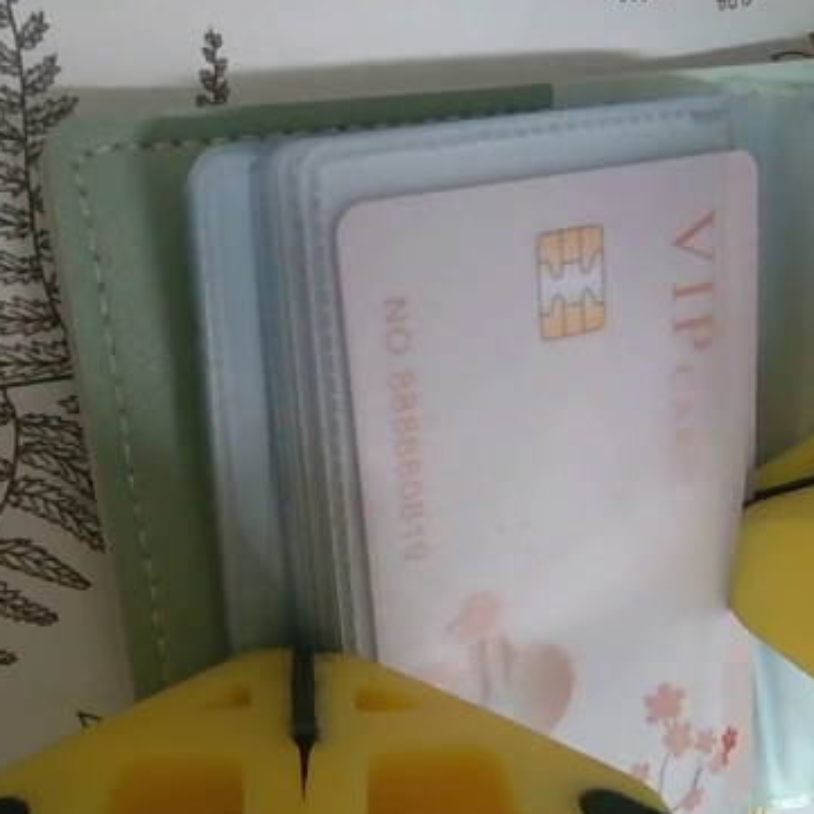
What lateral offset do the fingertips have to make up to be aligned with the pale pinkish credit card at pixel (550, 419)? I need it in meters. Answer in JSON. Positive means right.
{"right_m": 0.026}
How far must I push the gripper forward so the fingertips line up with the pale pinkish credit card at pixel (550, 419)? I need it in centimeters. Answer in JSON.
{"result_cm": 1.3}
